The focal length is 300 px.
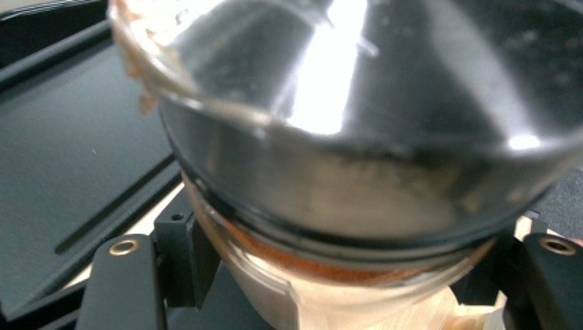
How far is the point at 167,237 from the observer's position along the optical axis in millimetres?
72

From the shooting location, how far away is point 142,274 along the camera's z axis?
60 mm

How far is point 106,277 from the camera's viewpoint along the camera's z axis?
0.059m

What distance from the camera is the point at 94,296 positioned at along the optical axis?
0.180ft
